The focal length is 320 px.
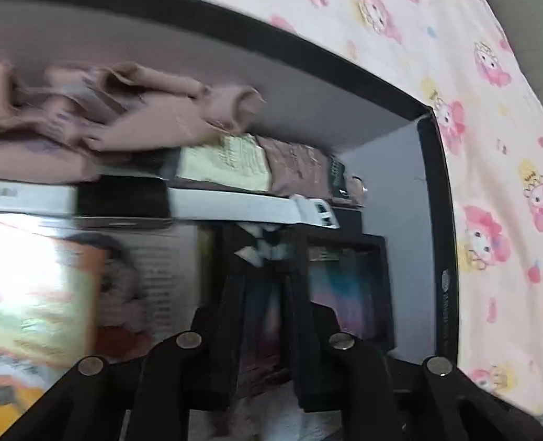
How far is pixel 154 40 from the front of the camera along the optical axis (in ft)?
0.327

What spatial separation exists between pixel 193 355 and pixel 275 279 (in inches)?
3.56

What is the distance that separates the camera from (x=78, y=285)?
0.111 m

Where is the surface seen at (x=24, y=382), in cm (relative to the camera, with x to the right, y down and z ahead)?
(-10.1, 7.0, 9.1)

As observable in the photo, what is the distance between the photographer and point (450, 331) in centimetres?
14.9

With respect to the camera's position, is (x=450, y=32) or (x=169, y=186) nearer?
(x=169, y=186)

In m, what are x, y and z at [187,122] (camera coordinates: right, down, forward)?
(-0.036, -0.041, 0.128)

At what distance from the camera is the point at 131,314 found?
122 millimetres

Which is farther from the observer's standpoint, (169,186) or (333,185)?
(333,185)

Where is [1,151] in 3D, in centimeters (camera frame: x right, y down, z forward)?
(-10.6, -2.5, 9.1)

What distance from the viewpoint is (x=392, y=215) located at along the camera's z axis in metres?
0.191

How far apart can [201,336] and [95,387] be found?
0.032m

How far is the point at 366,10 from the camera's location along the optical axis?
0.302 m

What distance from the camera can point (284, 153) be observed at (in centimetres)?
17.8

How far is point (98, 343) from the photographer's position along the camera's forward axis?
0.368 ft

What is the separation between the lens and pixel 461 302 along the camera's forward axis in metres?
0.311

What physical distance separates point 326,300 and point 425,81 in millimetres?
313

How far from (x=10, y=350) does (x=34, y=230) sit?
0.173 ft

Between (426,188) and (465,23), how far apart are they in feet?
1.392

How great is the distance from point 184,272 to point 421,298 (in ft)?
0.428

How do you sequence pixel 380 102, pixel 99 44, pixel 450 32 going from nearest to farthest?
pixel 99 44
pixel 380 102
pixel 450 32

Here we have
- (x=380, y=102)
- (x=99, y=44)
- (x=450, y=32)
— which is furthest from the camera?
(x=450, y=32)

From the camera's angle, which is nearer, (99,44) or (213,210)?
(99,44)
